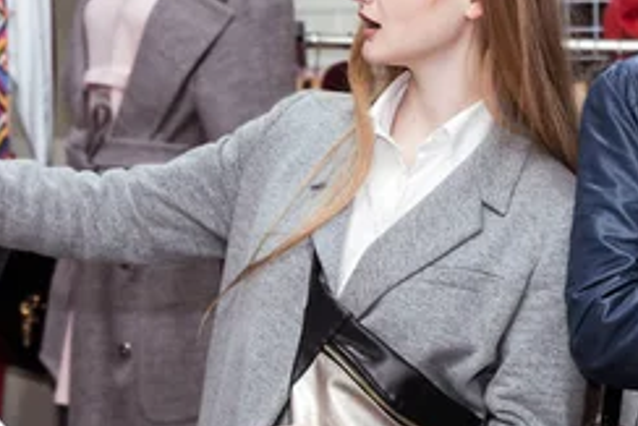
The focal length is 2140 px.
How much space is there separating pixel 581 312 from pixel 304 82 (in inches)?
79.6

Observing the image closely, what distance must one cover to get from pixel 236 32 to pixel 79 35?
15.7 inches

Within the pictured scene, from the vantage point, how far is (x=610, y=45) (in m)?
4.21

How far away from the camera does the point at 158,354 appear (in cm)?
436

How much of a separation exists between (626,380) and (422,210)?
1.26 ft

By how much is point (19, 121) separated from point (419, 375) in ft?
6.18

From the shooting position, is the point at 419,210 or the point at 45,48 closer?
the point at 419,210

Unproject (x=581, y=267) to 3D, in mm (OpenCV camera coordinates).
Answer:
(317, 66, 2574)

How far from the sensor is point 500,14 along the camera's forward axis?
2844mm

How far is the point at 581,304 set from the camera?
2552 millimetres

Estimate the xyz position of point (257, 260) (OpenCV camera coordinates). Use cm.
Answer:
(-8, 6, 278)

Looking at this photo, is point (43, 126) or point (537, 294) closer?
point (537, 294)

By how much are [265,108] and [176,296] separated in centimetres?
42

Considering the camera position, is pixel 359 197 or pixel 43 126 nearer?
pixel 359 197

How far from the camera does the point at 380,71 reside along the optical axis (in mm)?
2971

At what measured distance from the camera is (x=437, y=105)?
2.88 m

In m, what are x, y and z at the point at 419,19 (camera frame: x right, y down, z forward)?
(0.13, -0.25, 2.82)

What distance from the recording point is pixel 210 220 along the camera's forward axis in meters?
2.95

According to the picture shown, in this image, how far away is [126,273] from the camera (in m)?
4.40

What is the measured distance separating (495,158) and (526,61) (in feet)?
0.47

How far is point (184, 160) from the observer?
9.74ft
